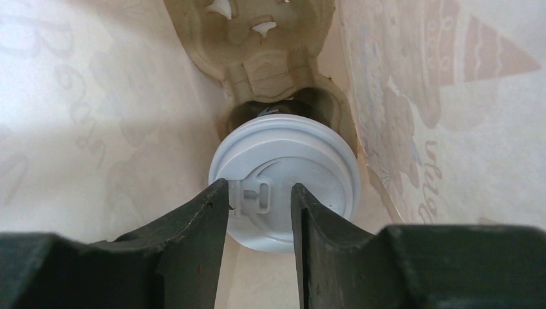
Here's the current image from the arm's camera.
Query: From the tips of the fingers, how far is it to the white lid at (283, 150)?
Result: 2.3 centimetres.
